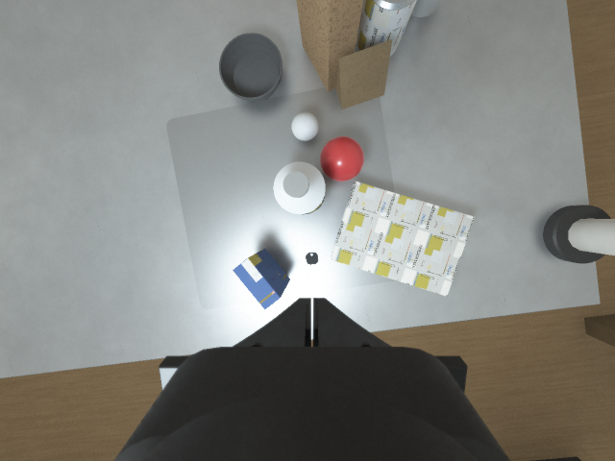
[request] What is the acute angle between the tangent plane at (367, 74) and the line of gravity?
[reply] approx. 19 degrees
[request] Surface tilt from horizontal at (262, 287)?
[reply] approx. 1 degree
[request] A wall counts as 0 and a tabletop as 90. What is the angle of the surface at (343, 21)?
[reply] approx. 0 degrees
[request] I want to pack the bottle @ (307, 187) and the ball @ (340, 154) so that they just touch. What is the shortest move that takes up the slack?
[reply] approx. 0.010 metres
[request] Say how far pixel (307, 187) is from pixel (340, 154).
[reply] approx. 0.103 metres
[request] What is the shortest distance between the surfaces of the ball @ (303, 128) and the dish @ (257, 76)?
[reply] approx. 0.051 metres
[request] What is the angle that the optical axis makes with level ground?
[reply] approx. 85 degrees
